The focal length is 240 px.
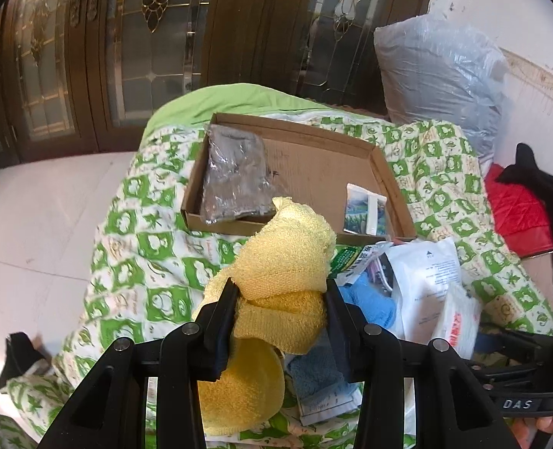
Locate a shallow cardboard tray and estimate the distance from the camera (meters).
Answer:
(313, 169), 0.358 meters

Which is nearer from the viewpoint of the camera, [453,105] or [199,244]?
[199,244]

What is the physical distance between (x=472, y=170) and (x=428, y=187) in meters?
0.132

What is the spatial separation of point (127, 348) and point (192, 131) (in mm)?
399

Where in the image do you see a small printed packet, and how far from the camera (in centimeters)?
(363,212), 31.6 centimeters

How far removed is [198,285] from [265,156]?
0.682ft

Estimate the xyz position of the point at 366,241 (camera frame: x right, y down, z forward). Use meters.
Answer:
(0.111, 0.020, 0.276)

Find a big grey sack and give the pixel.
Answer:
[436,66]

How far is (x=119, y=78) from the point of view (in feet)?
2.566

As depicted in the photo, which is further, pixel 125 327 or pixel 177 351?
pixel 125 327

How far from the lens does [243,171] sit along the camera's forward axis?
0.915 ft

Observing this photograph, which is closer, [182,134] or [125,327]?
[125,327]

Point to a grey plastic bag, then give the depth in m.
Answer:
[232,181], 0.263 m

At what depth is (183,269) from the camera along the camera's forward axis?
0.705 feet

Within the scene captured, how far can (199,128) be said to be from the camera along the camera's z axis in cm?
39.6

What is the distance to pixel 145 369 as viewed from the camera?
0.062m

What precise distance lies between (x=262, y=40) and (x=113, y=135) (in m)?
0.888

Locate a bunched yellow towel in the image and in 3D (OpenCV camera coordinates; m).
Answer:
[287, 262], at (0.005, 0.016, 0.101)

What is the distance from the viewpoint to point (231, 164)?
285 millimetres

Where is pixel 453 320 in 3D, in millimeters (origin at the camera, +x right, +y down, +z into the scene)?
(144, 77, 141)

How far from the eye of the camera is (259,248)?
10.7cm

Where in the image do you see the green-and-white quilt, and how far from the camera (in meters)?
[141,247], 0.218 meters

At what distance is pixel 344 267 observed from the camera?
0.776 feet
